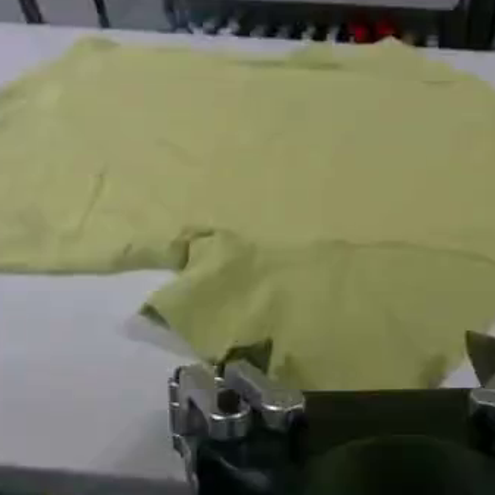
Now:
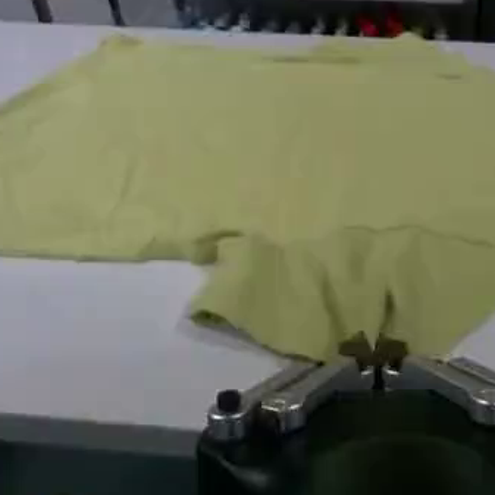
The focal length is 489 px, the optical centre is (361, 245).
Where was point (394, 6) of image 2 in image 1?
[386, 12]
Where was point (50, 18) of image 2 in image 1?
[39, 19]
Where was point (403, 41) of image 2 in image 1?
[384, 47]
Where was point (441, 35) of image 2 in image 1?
[431, 43]
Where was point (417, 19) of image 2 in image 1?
[408, 26]
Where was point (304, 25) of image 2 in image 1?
[295, 30]
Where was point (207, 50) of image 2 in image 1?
[184, 54]
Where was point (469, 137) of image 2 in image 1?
[456, 145]
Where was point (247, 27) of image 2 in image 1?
[235, 31]
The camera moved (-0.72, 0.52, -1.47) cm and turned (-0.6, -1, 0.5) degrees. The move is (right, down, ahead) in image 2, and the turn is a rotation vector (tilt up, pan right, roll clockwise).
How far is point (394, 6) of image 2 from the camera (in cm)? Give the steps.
Same point in image 1: (386, 12)
Lens distortion: small
Without the rotation = (386, 12) rotated by (0.6, 1, -0.5) degrees = (393, 5)
Shift in x = 393 − 394 = -1 px, too small to triangulate
Estimated depth ≈ 142.0 cm
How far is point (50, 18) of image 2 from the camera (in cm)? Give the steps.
Same point in image 1: (39, 19)
Lens distortion: too large to triangulate
Estimated depth ≈ 189.5 cm
